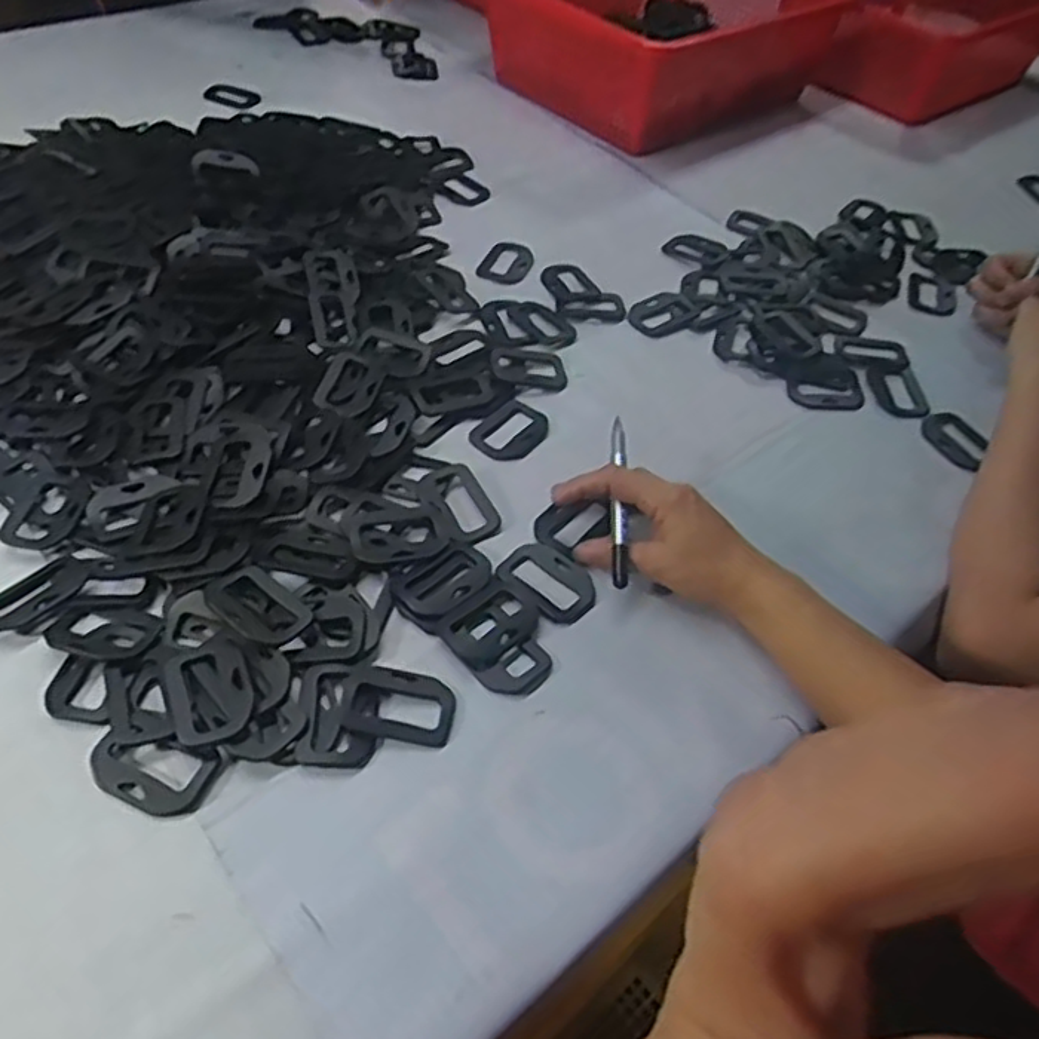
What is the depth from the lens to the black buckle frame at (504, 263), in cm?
78.1
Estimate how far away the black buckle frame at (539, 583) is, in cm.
54.0
